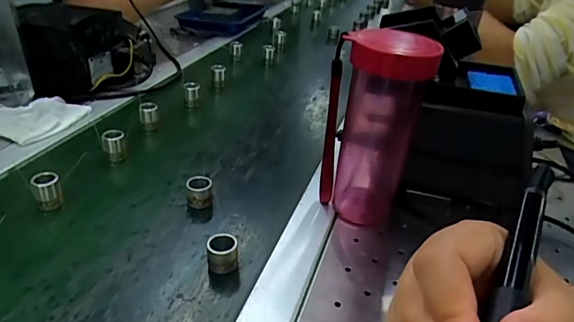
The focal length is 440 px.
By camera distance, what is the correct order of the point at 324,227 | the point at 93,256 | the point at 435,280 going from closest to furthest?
the point at 435,280
the point at 93,256
the point at 324,227

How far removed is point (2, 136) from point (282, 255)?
0.381 meters

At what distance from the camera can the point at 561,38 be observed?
0.656m

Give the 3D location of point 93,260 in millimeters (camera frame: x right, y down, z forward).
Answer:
(-158, 82, 363)

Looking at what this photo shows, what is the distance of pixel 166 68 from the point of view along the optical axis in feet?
2.689

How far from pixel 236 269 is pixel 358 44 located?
0.202 metres

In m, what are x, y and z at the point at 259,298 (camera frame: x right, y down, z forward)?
(-0.020, 0.102, 0.329)

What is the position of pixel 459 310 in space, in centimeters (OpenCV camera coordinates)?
(6.4, 5.5, 16.4)

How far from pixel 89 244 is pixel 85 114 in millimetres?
281

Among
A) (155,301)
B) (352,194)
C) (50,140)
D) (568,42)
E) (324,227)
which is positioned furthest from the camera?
(568,42)

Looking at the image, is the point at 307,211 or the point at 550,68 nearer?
the point at 307,211

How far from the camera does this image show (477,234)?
191 millimetres

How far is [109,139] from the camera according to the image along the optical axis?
19.49 inches

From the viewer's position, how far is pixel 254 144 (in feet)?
1.830

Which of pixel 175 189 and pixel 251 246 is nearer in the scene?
pixel 251 246

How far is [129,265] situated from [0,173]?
22.3cm

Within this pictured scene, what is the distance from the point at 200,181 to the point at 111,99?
32.5 centimetres

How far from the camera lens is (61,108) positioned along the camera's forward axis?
0.588m

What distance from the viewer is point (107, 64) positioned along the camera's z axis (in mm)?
699

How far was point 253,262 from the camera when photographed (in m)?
0.371

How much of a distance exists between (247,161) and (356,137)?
0.420ft

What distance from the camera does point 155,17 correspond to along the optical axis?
53.25 inches

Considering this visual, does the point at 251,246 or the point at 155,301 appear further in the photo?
the point at 251,246
